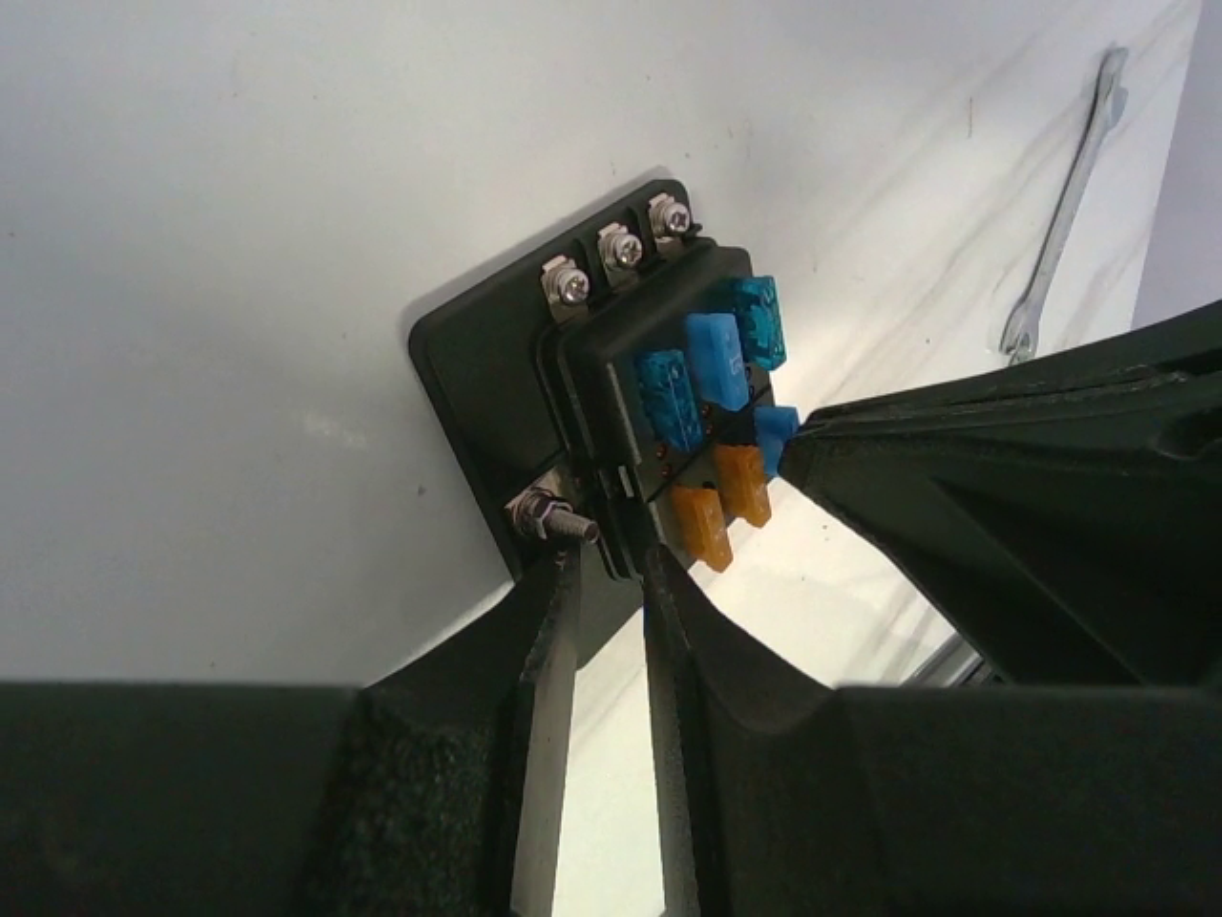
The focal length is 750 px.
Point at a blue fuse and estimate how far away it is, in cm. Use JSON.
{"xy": [772, 432], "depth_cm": 15.5}
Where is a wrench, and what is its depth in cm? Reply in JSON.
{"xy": [1062, 207], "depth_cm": 34.4}
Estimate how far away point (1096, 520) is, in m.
0.11
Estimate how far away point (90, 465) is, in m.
0.10
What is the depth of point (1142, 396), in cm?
10.3
